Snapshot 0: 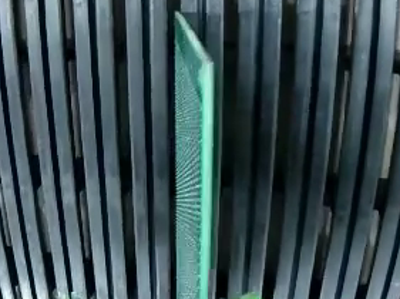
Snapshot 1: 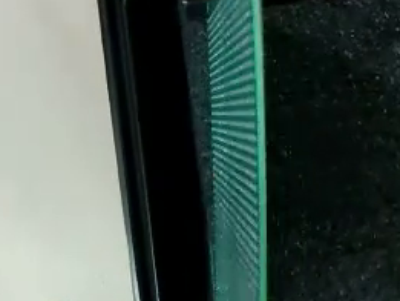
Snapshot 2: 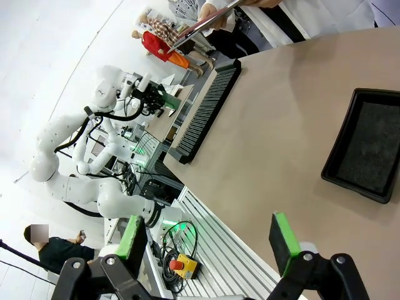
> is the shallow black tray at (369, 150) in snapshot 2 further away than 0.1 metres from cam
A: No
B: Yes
B: Yes
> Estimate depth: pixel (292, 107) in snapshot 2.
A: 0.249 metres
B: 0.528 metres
B: 0.528 metres
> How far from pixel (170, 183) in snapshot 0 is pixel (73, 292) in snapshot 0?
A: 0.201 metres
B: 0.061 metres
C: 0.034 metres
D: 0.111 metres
B: 0.061 metres
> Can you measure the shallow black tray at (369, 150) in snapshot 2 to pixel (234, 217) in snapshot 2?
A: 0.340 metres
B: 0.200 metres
A: 0.340 metres
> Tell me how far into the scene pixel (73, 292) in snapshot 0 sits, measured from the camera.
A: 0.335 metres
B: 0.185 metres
B: 0.185 metres
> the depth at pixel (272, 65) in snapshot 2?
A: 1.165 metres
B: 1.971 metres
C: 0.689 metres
C: 0.689 metres
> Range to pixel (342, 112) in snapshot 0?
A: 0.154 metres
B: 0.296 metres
A: 0.154 metres
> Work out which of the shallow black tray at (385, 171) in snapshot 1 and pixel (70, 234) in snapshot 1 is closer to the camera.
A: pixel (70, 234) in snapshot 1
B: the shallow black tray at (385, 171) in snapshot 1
B: the shallow black tray at (385, 171) in snapshot 1
